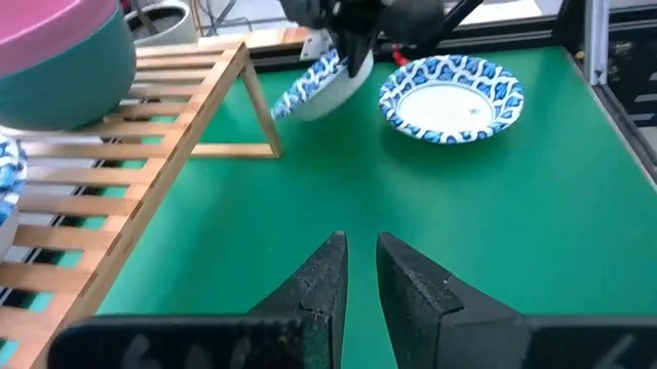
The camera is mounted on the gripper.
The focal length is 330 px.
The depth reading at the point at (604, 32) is 18 inches.
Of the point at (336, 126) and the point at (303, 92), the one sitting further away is the point at (336, 126).
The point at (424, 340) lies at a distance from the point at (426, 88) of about 19 inches.
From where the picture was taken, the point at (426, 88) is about 20 inches away.
